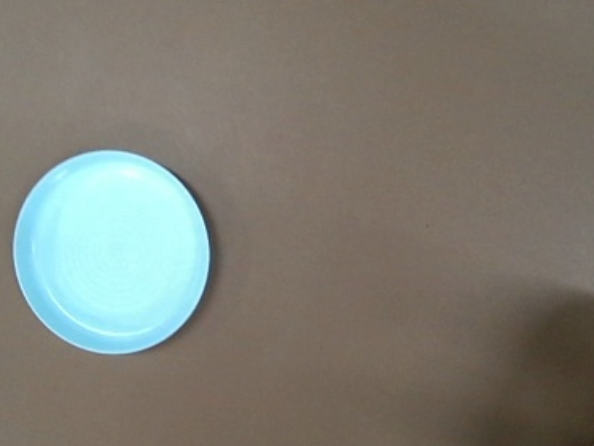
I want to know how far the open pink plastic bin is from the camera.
I can't find the open pink plastic bin in this picture.

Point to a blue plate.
<113, 276>

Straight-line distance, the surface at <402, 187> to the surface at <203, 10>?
Around 23.8 centimeters.

